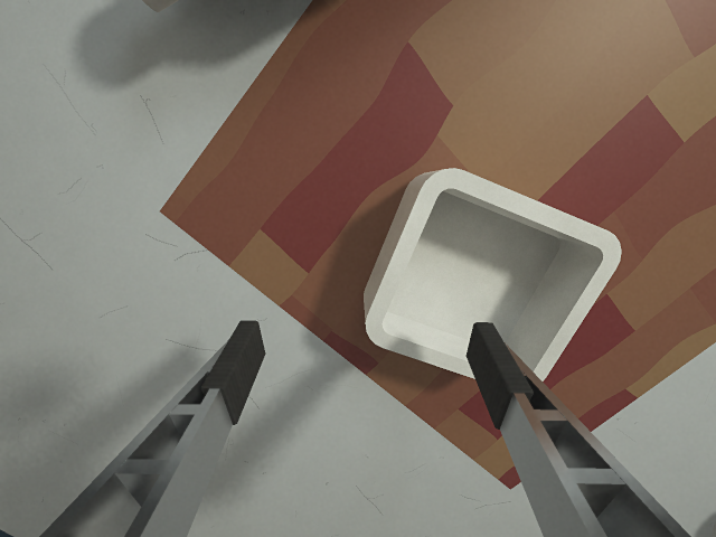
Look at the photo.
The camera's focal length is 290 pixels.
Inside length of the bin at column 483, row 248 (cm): 8.3
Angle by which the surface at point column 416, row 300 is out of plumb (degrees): 90
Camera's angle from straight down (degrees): 16
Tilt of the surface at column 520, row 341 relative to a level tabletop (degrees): 90
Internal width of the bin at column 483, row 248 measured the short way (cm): 7.4
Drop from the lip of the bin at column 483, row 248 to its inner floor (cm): 2.9
